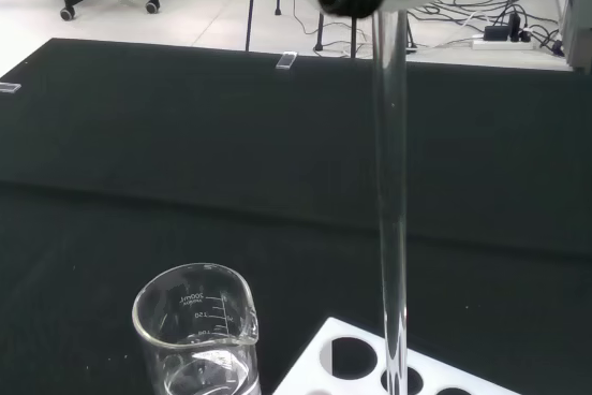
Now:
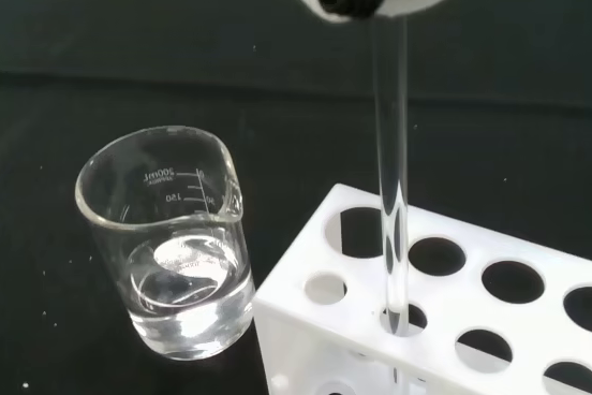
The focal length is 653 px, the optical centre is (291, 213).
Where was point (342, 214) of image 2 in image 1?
[333, 342]
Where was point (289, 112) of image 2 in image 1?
[293, 236]
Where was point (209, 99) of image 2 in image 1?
[227, 220]
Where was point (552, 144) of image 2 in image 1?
[508, 279]
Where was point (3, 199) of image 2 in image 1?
[53, 300]
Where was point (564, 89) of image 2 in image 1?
[521, 231]
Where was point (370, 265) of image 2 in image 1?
[353, 385]
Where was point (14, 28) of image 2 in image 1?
[63, 145]
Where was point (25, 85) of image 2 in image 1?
[72, 198]
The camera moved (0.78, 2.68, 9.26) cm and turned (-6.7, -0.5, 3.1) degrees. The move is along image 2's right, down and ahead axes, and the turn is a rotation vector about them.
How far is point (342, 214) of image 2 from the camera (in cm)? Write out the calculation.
In image 1: (333, 342)
Lens distortion: small
Corrected for the turn = (333, 342) rotated by (6.7, 0.5, -3.1) degrees = (343, 262)
Parallax in y = 262 - 214 = 48 px
Pixels from centre = 262 - 213 = 49 px
Depth = (focal length * move down - pixels from centre * move ahead) / parallax = (653 * 2.68 - 49 * 9.26) / 48 = (1750.04 - 453.74) / 48 = 1296.3 / 48 = 27.0 cm
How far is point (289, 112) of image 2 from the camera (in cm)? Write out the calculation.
In image 1: (293, 236)
Lens distortion: small
Corrected for the turn = (293, 236) rotated by (6.7, 0.5, -3.1) degrees = (298, 159)
Parallax in y = 159 - 112 = 47 px
Pixels from centre = 159 - 213 = -54 px
Depth = (focal length * move down - pixels from centre * move ahead) / parallax = (653 * 2.68 - (-54) * 9.26) / 47 = (1750.04 - (-500.04)) / 47 = 2250.08 / 47 = 47.9 cm
